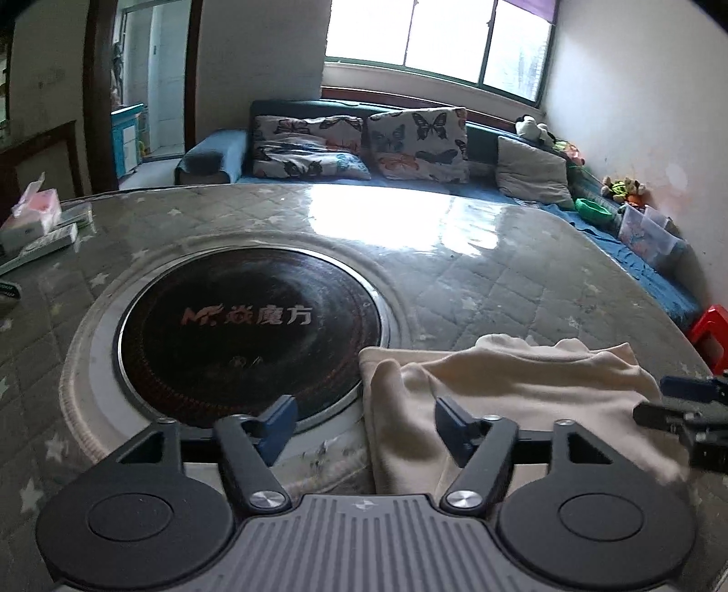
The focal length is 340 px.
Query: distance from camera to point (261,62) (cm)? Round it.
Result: 149
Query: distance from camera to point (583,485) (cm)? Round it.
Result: 6
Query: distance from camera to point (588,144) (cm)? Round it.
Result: 202
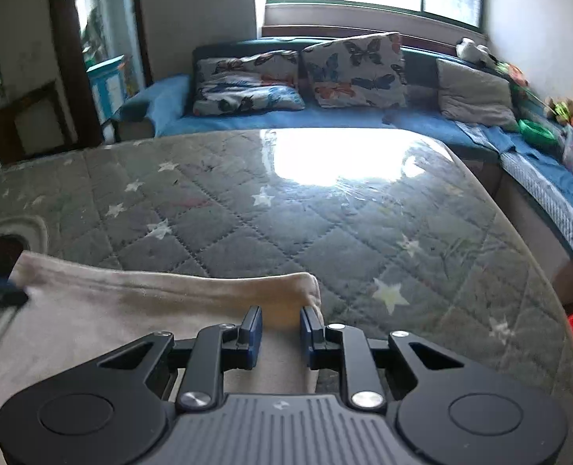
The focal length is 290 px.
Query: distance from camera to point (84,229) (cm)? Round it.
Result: 25
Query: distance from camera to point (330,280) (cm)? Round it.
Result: 20
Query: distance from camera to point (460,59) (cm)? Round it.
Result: 155
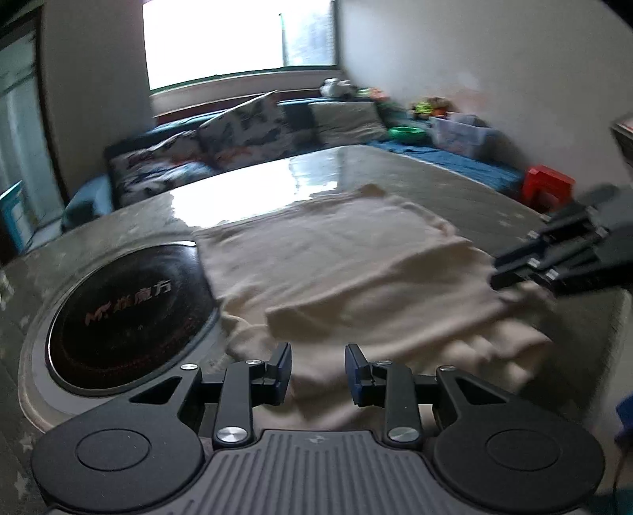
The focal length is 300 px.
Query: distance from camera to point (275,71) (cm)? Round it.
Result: 240
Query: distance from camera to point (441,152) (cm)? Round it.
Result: 185
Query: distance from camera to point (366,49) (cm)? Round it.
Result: 230
